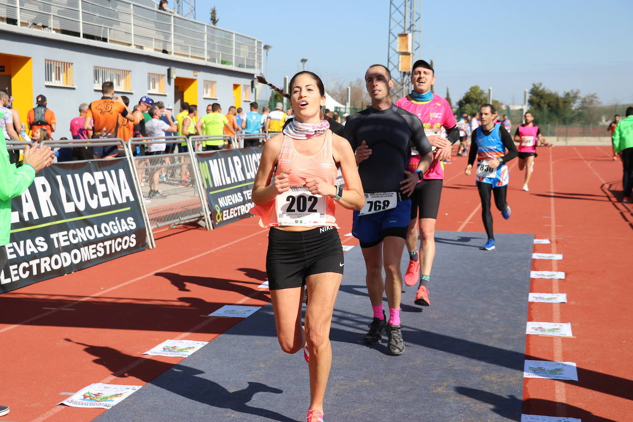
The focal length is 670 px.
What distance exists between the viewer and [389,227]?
5473 mm

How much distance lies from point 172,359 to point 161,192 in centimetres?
617

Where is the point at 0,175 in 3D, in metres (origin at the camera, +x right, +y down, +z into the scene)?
(-1.96, -0.22, 4.18)

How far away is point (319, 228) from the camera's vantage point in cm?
400

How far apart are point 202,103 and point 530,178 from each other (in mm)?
13467

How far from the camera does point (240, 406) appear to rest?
14.2 feet

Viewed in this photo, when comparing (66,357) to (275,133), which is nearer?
(66,357)

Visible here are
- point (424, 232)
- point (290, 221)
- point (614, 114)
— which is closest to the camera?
point (290, 221)

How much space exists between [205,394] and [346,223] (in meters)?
8.46

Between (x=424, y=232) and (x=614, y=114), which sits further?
(x=614, y=114)

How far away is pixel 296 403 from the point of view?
4.37 m

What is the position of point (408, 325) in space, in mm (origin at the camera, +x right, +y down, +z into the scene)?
(852, 1057, 6250)

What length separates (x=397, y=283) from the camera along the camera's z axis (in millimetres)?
5520

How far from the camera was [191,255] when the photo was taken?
9.73 m

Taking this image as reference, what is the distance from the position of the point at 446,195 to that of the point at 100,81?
36.8 feet

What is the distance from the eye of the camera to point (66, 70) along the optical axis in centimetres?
1953

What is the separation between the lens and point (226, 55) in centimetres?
3052

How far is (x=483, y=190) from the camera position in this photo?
9.90 metres

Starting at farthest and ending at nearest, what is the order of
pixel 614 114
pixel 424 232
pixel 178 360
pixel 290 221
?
pixel 614 114 → pixel 424 232 → pixel 178 360 → pixel 290 221

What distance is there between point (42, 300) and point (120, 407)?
3.30m

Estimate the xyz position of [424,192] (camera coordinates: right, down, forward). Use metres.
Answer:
(1.12, -0.19, 6.93)

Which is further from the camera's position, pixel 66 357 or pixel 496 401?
pixel 66 357

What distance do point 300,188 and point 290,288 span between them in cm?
60
